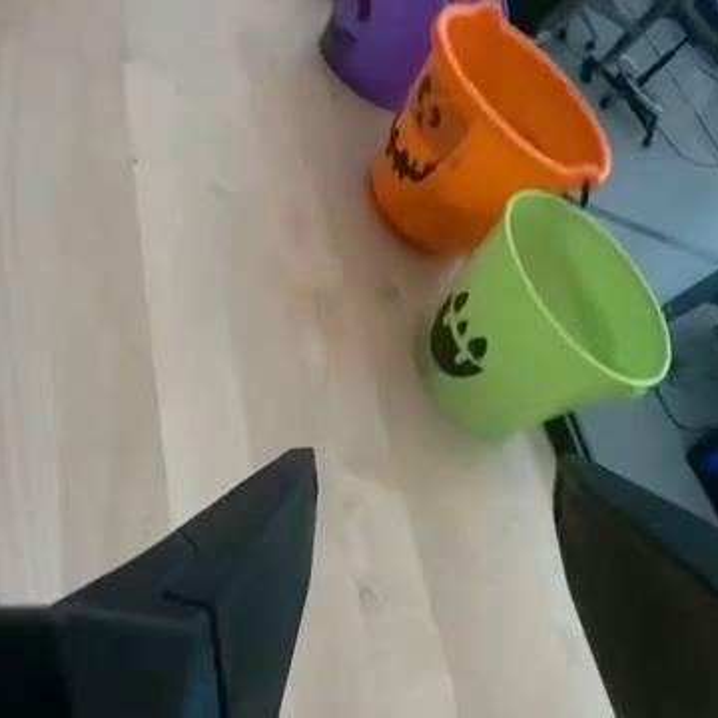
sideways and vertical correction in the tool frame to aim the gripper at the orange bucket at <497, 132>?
The alignment correction needed for the orange bucket at <497, 132> in the gripper's own frame is 6.2 cm to the right and 4.9 cm up.
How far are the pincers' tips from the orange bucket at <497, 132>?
The straight-line distance between the gripper tips and the orange bucket at <497, 132> is 34.8 cm.
